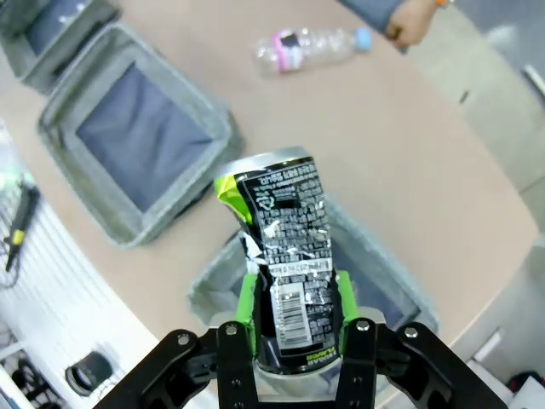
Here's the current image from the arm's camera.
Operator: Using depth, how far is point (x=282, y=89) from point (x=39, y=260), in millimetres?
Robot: 662 millimetres.
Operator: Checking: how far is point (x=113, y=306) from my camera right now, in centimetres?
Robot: 59.7 centimetres.
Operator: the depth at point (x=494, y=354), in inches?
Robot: 50.3 inches.
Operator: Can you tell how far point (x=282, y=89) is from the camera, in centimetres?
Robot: 43.8 centimetres.
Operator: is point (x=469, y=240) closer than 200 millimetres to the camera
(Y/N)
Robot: N.
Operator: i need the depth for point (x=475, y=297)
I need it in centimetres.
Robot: 42.5 centimetres.
